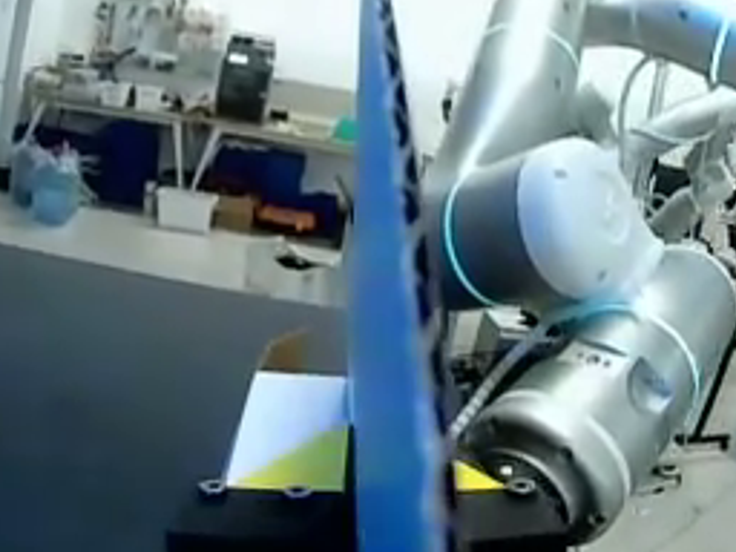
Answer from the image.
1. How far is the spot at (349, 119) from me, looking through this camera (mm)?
4692 mm
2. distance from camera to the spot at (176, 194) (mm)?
3966 mm
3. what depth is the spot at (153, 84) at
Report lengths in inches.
180.3 in
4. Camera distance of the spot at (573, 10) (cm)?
49.6 cm
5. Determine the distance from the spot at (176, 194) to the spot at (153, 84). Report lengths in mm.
1257 mm
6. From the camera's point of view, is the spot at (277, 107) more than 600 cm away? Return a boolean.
False
